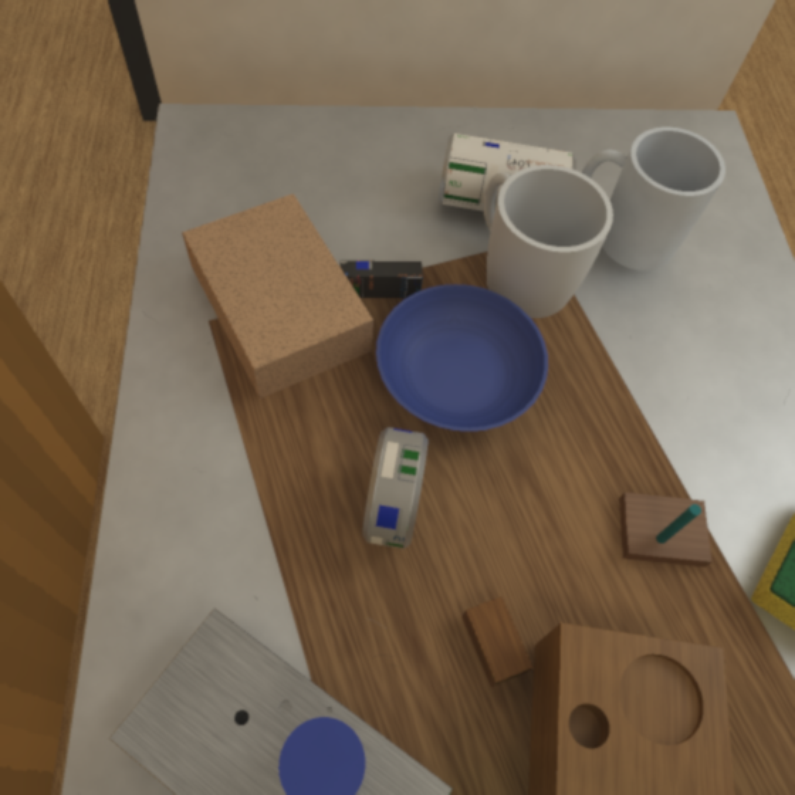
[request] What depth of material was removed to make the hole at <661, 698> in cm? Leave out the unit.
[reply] 0.7
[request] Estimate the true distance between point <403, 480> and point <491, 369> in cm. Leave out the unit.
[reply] 18.0
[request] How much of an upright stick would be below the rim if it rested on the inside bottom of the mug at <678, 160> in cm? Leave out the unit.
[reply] 9.8
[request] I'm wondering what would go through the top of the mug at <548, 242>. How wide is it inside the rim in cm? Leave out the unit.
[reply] 8.5
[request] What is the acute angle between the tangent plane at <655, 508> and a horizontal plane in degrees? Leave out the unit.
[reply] 0
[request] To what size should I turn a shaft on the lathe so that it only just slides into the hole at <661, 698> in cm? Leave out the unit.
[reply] 5.2
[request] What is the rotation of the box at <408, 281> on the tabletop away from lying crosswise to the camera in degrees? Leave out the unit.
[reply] 3
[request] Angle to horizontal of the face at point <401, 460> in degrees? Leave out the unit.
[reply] 4
